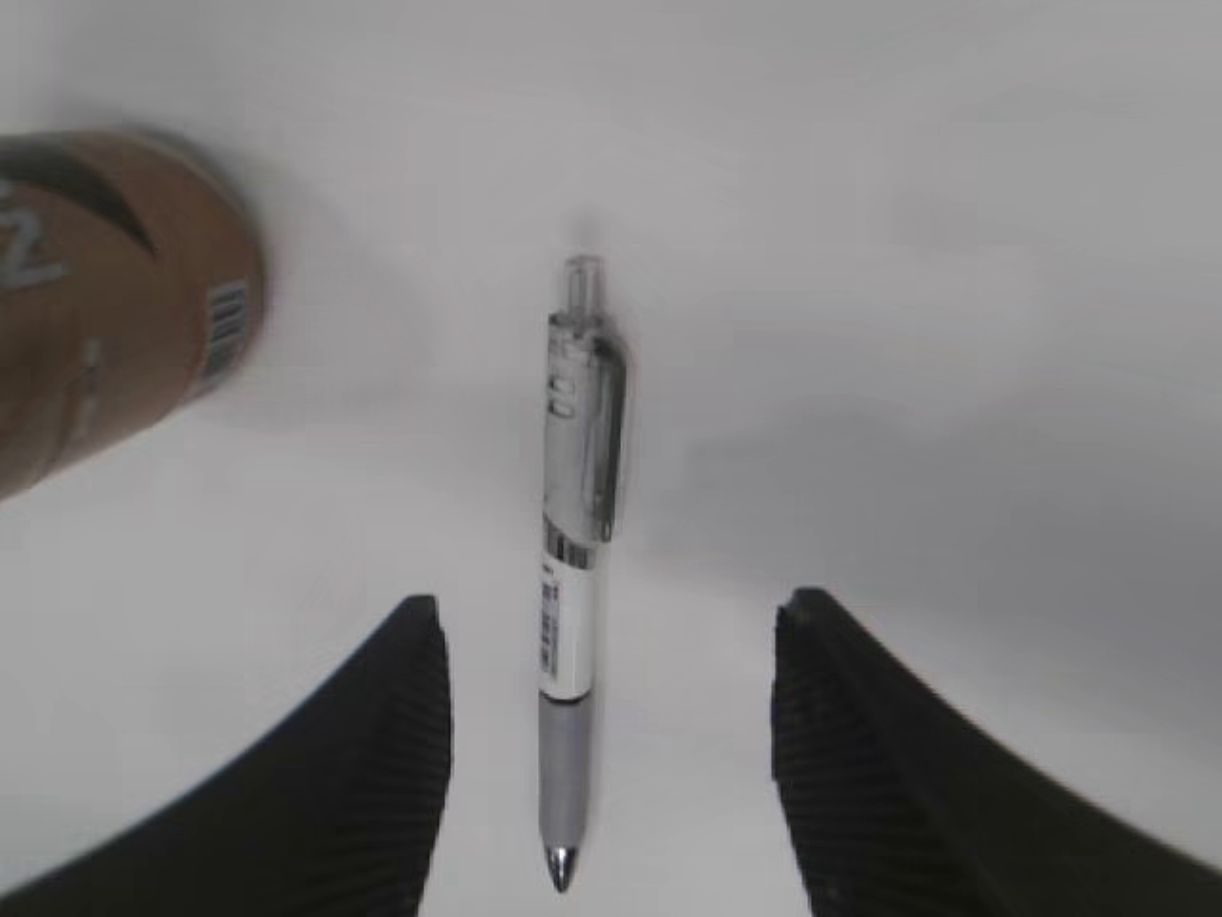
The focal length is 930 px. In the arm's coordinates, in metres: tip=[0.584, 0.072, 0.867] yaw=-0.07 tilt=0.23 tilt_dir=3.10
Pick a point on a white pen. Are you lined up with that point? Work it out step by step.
White pen: pixel (587, 367)
Going straight down, the gripper lands at: (685, 397)
Gap right in the image ≈ -0.019 m
Gap up in the image ≈ 0.008 m
Image right, in the arm's axes = (cos(yaw), sin(yaw)) = (cos(-0.07), sin(-0.07)) = (0.998, -0.070)
Image up, in the arm's axes = (-sin(yaw), cos(yaw)) = (0.070, 0.998)
Move = gap right × image right + gap up × image up = -0.019 × (0.998, -0.070) + 0.008 × (0.070, 0.998) = (-0.018, 0.009) m
Target = tip + move = (0.584, 0.072) + (-0.018, 0.009) = (0.566, 0.081) m
Distance to move = √((-0.018)² + 0.009²) = 0.02012 m
Lined up (within 0.02 m)? 0.02012 ≥ 0.02, so no
